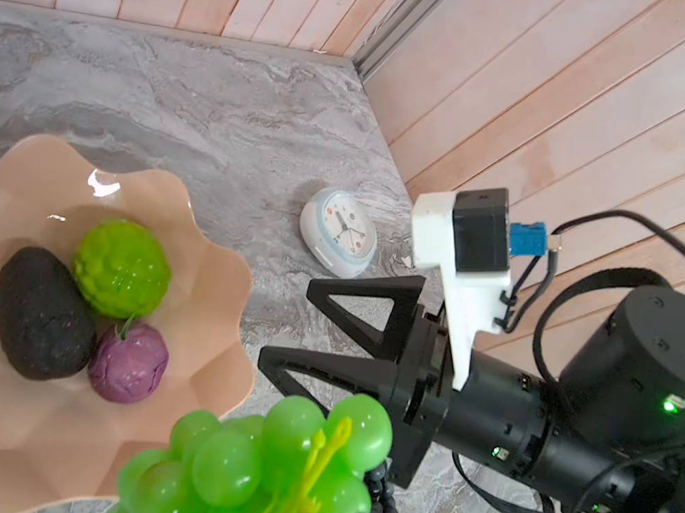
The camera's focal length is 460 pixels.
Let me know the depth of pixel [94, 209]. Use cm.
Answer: 36.4 centimeters
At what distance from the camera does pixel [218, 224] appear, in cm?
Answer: 48.6 centimeters
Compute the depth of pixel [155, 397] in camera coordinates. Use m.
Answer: 0.362 meters
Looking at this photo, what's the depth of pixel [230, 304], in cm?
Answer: 39.4 centimeters
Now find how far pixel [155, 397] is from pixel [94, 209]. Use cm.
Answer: 14.6 centimeters
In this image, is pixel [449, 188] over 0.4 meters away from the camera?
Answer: yep
